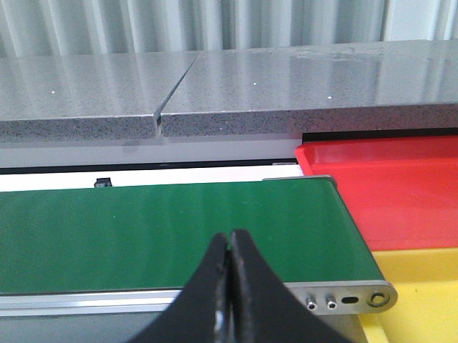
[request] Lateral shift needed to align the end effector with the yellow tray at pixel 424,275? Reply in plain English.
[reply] With respect to the gripper tips, the lateral displacement of the yellow tray at pixel 424,275 is 18.0 cm to the right.
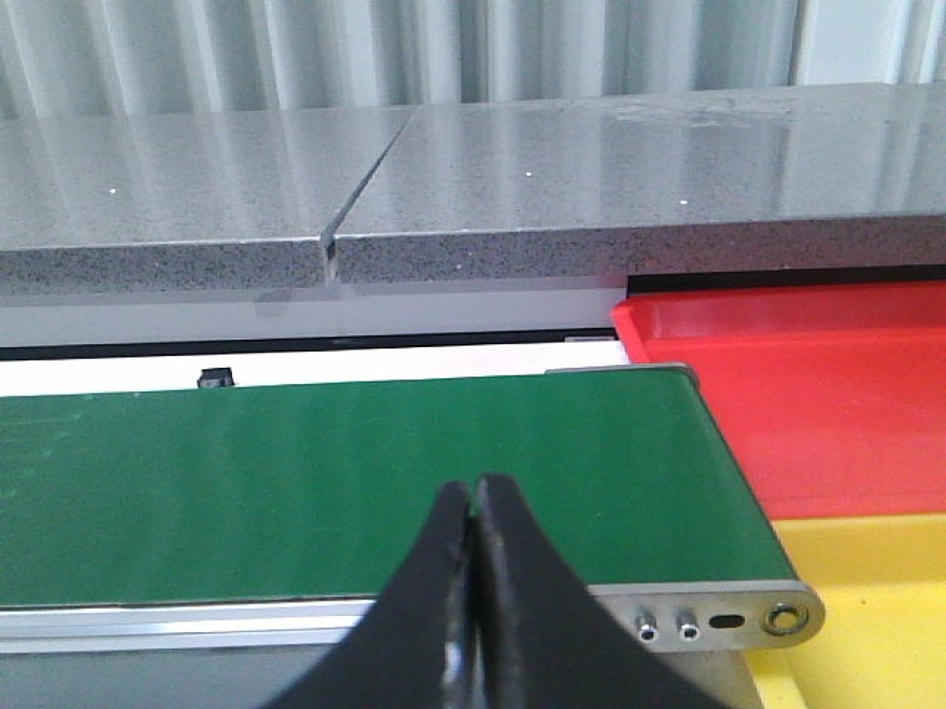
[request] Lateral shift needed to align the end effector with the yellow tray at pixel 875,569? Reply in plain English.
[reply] With respect to the gripper tips, the lateral displacement of the yellow tray at pixel 875,569 is 18.0 cm to the right.
